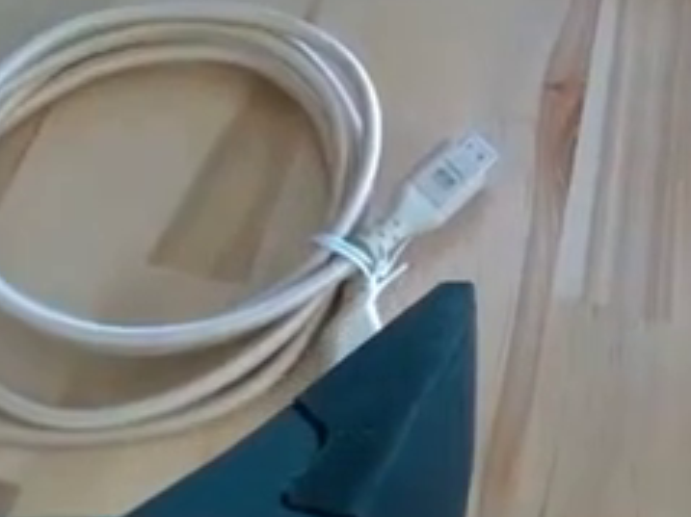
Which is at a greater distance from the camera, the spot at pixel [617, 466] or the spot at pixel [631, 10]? The spot at pixel [631, 10], I'd say.
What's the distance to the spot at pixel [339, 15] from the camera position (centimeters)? 35.2cm, roughly.
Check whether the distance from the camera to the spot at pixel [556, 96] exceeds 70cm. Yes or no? no
